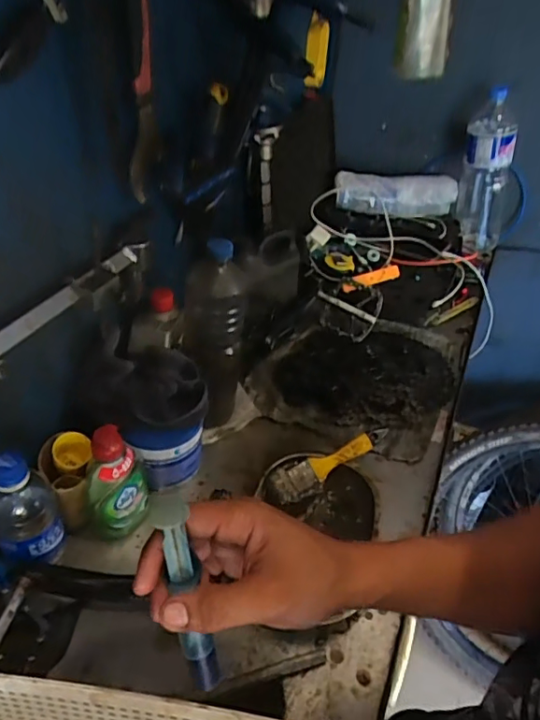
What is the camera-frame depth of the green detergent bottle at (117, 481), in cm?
57.2
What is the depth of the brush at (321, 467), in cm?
67.4
